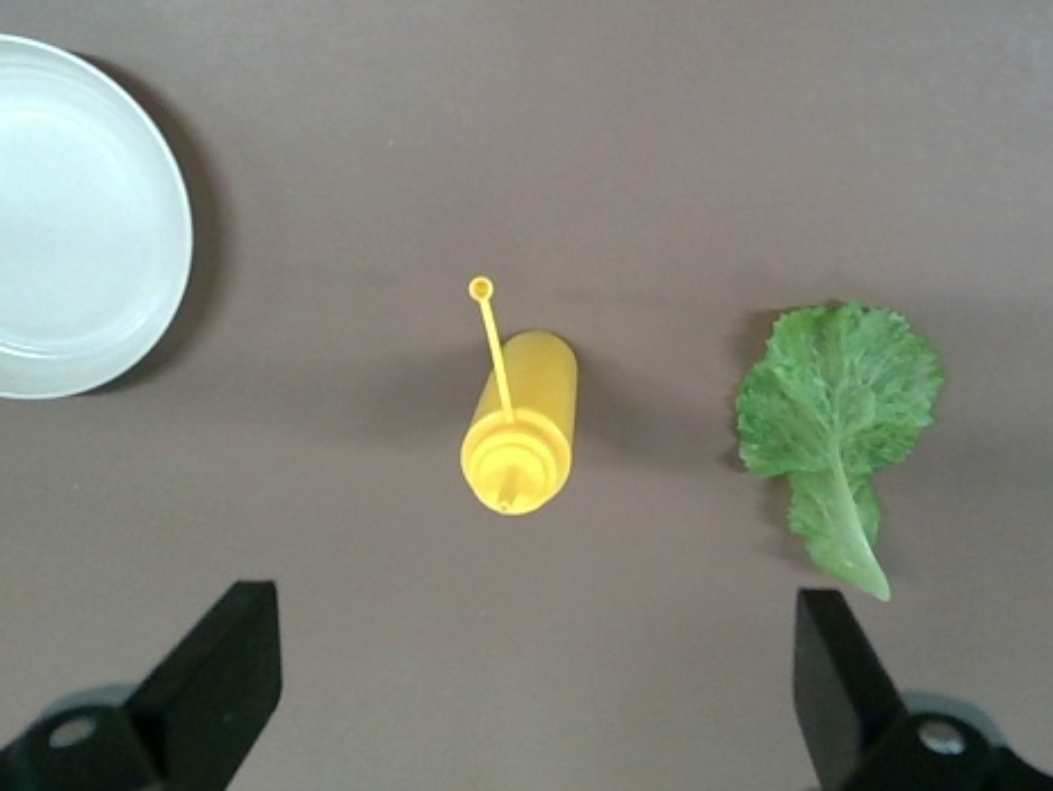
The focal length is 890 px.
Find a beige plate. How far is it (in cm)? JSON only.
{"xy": [19, 215], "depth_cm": 49.0}
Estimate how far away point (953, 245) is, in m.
0.504
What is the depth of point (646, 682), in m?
0.561
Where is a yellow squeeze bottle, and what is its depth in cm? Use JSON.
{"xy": [518, 429], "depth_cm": 37.6}
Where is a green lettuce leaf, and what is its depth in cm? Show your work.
Pixel: (837, 395)
Edges: (802, 538), (861, 305)
Span in pixels = sqrt((861 - 802)^2 + (538 - 305)^2) = 240 px
Physical span: about 14.0 cm
Distance from the camera = focal length * physical span / span in pixels = 890 * 14.0 / 240 = 51.9 cm
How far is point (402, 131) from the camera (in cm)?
48.9
